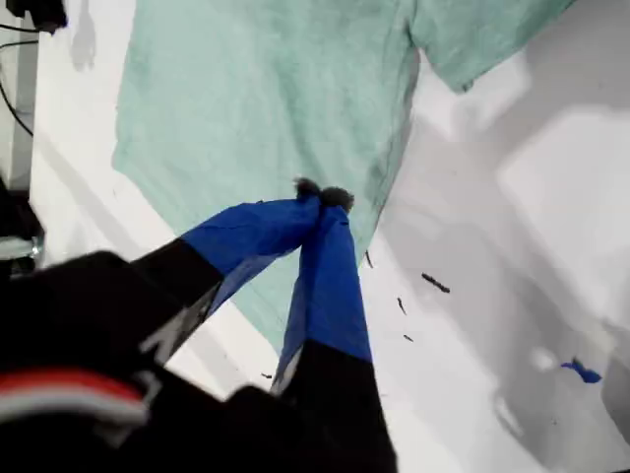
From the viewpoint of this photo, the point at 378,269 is 257mm away.
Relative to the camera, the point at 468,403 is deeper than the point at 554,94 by 43mm.
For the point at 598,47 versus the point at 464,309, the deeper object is the point at 464,309.
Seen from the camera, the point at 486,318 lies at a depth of 224mm.
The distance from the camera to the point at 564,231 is 199mm.
